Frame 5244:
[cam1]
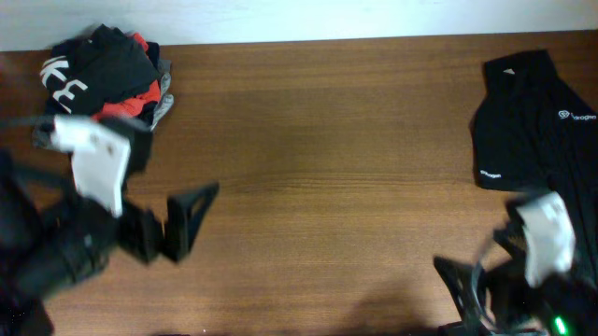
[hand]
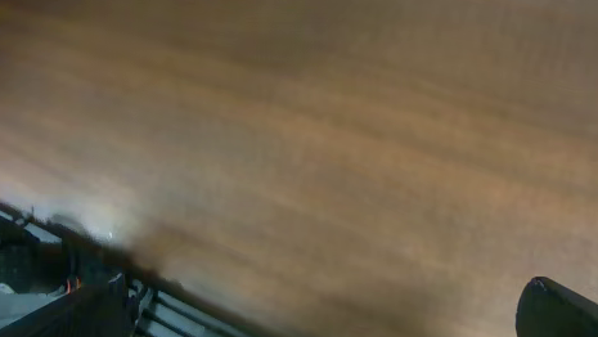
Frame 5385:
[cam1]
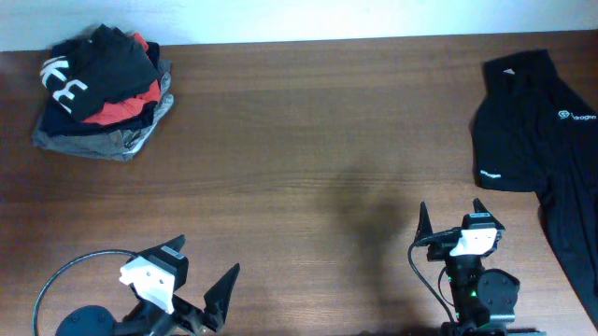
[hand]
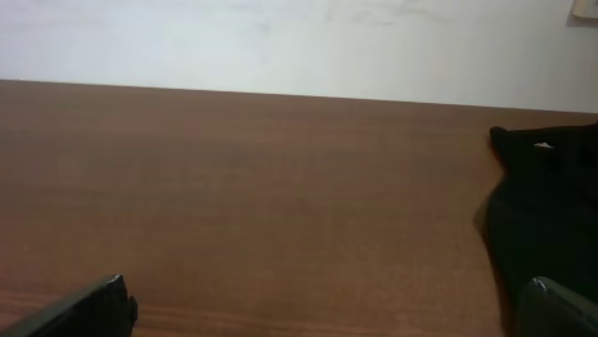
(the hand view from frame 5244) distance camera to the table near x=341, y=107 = 54 cm.
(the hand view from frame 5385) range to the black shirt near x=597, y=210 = 39 cm.
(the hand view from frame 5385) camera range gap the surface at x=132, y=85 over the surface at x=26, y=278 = 31 cm.
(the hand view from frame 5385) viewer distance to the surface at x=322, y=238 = 37 cm.
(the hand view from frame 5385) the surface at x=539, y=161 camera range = 47 cm.
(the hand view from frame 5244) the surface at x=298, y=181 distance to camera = 53 cm.
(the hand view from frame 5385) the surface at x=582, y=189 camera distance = 42 cm.
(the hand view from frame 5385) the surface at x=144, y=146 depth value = 49 cm.
